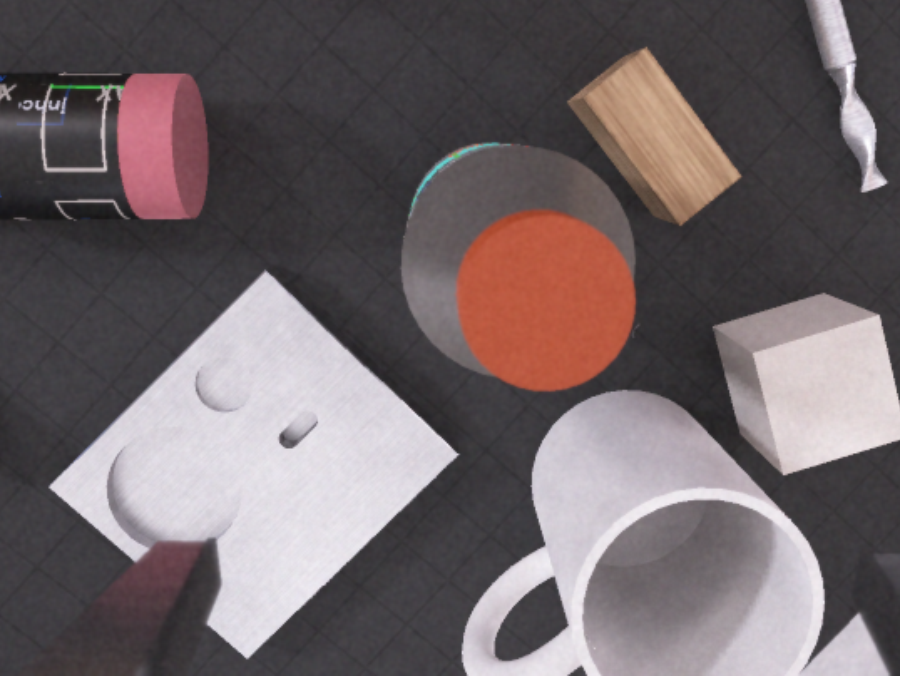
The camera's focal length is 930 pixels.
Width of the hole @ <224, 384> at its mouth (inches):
0.7
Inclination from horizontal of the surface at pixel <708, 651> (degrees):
90
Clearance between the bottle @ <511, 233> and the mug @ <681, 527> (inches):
1.8
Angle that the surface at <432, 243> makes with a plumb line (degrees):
22
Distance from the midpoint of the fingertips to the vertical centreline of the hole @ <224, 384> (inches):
3.4
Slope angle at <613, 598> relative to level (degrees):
90
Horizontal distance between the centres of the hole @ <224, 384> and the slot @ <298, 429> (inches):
1.1
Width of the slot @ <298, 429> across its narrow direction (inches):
0.3
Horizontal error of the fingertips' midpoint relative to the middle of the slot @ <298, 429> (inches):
2.8
